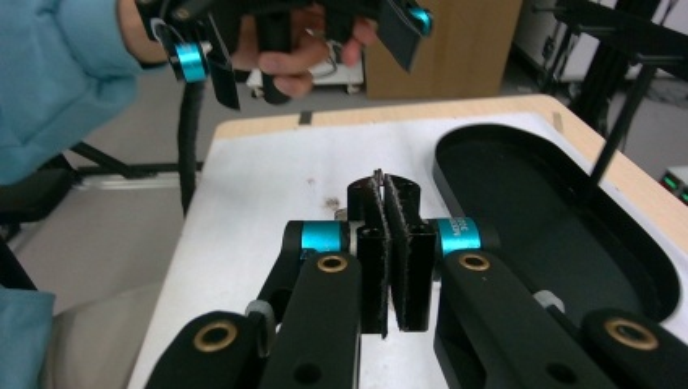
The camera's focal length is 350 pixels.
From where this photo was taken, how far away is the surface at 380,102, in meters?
about 1.965 m
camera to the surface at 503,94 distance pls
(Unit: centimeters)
about 202.5 cm
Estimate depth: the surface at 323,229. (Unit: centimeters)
about 9.3 cm
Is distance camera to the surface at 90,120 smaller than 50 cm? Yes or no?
yes
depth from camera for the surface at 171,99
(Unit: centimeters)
about 216.9 cm
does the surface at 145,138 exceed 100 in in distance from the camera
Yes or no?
no
